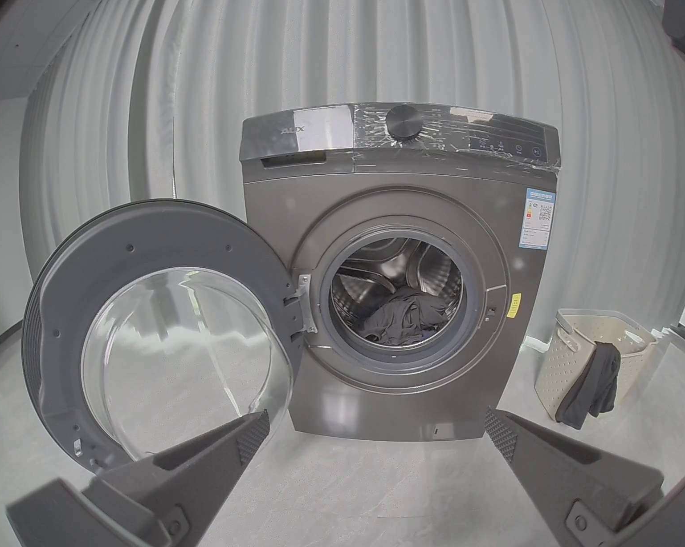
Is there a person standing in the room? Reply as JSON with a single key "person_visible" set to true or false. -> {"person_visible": false}
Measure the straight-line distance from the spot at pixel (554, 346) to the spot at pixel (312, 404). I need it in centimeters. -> 82.3 centimeters
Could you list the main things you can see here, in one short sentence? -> I can see a washing machine with dark cloth inside, a basket with a dark cloth over its rim, pale curtains and two gripper fingers.
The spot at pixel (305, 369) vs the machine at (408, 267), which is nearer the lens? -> The spot at pixel (305, 369)
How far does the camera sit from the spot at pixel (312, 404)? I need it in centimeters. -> 56.6 centimeters
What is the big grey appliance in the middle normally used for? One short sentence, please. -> It is normally used for washing clothes.
